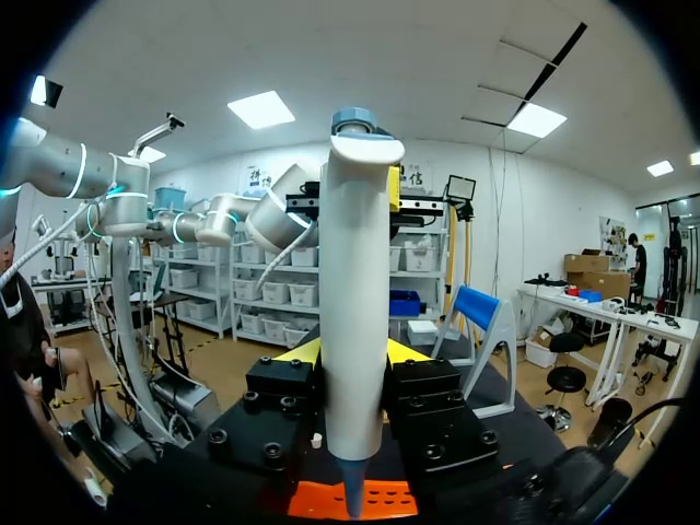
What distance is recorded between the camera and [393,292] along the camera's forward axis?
2.615m

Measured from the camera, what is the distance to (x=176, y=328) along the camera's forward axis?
1300 mm

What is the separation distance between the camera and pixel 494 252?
251.0 centimetres

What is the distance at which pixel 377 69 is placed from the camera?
58.14 inches

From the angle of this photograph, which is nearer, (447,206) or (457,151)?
(447,206)

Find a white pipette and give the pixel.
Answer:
[356,328]

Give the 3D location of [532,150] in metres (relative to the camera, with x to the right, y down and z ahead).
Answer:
(2.516, -1.492, 2.295)

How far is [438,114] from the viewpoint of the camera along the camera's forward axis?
6.763 ft

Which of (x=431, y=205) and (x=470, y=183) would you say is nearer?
(x=431, y=205)

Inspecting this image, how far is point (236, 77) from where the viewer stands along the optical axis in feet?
4.602

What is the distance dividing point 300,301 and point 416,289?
1344 millimetres

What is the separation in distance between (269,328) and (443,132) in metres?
3.097

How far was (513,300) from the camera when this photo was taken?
97.34 inches

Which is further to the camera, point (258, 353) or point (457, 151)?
point (457, 151)

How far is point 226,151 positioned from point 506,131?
3.939 meters

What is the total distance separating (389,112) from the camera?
84.41 inches

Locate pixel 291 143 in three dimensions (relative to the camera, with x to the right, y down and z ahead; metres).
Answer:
(-0.889, -1.571, 2.894)

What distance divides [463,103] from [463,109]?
12.5cm
